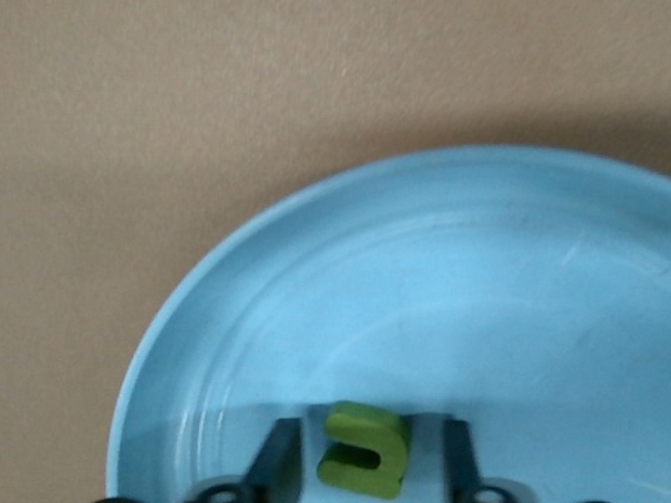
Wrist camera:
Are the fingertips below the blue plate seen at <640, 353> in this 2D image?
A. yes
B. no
A. yes
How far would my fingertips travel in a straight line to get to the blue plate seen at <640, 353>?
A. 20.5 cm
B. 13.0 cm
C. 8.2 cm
C. 8.2 cm
